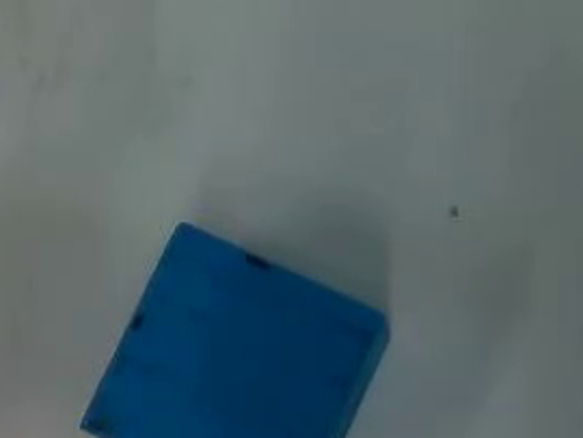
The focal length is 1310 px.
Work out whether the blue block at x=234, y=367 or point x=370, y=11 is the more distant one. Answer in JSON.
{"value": "point x=370, y=11"}
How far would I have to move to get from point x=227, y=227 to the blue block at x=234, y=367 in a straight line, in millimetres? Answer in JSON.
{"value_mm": 65}
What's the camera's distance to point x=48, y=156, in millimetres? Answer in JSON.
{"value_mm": 348}
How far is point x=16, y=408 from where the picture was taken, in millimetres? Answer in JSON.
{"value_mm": 337}
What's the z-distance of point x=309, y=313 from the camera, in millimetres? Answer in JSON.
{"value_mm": 282}
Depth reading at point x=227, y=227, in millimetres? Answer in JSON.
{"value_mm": 339}
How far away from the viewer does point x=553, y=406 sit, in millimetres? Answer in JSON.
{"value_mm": 320}
